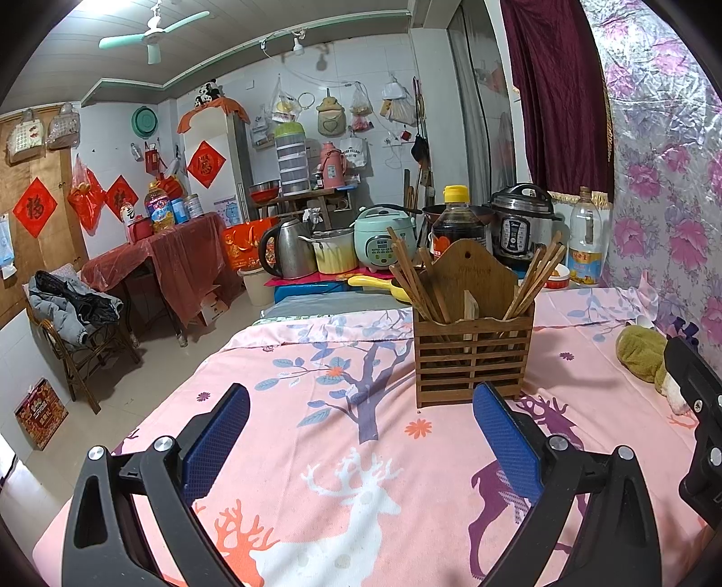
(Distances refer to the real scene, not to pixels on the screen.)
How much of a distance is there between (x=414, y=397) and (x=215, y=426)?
0.31 metres

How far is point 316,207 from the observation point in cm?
207.7

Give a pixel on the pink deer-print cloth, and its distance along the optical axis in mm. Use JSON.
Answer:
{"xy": [342, 433], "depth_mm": 302}

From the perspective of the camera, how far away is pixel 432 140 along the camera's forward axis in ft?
6.11

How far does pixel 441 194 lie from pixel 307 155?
3.861 ft

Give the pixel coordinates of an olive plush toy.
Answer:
(641, 351)

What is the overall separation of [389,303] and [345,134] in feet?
6.51

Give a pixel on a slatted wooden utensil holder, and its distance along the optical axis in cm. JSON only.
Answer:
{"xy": [472, 356], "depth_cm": 30.2}

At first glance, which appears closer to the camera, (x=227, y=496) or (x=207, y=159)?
(x=227, y=496)

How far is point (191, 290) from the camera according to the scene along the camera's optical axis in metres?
1.56

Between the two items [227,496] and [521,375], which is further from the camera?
[521,375]

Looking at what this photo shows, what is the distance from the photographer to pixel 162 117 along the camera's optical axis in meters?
1.83

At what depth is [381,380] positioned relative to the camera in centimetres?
38.4

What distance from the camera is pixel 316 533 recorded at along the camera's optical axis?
0.18m

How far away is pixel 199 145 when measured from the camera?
1820 millimetres

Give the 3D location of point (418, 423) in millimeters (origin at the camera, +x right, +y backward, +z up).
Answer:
(66, -304, -138)

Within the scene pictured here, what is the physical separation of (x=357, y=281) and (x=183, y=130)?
243.0 cm

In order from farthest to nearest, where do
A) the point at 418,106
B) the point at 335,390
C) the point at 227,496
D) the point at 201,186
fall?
the point at 201,186 > the point at 418,106 > the point at 335,390 > the point at 227,496

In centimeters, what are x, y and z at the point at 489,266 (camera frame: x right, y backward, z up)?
(16.1, -32.3, 5.2)

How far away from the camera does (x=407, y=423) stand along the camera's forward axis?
0.31 meters
